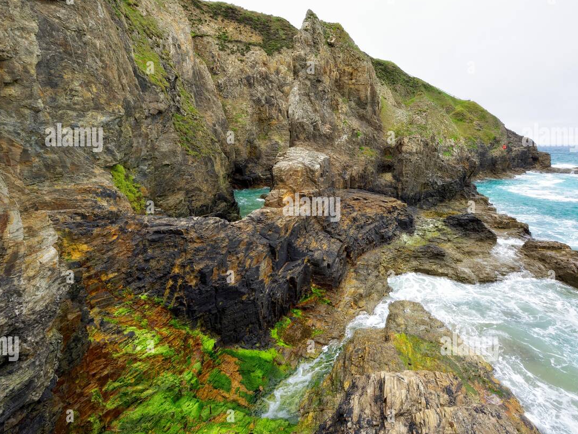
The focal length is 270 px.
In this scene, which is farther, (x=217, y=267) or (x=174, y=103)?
(x=174, y=103)

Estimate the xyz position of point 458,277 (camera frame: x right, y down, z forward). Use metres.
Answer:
(12.23, 4.38, 17.86)

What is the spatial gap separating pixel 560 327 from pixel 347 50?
29.6 metres

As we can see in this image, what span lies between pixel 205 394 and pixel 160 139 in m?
15.6

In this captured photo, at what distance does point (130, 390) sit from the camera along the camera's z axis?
9.07 meters

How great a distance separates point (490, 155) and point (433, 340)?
64.1 meters

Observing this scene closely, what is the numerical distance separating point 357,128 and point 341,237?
14.7 metres

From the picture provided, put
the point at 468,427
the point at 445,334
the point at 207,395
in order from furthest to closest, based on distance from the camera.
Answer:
1. the point at 445,334
2. the point at 207,395
3. the point at 468,427

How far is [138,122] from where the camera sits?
15.9 meters

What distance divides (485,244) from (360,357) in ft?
58.7

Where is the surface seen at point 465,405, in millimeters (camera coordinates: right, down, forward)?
(5321, 5655, 7208)

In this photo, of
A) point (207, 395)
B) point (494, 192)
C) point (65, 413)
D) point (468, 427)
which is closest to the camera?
point (468, 427)

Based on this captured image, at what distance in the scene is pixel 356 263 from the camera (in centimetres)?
1920

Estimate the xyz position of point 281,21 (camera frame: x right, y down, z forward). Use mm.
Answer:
(-885, -36078, 52027)

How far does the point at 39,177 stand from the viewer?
9.93m

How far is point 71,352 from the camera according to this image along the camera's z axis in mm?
8454

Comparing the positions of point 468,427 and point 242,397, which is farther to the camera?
point 242,397

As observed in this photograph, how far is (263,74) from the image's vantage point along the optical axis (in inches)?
1798

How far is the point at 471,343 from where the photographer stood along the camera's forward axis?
12.6 m

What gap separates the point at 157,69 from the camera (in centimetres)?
1946

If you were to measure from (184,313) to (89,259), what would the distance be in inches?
155

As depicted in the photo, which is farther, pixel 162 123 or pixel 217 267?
pixel 162 123

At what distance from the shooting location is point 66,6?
38.3 ft
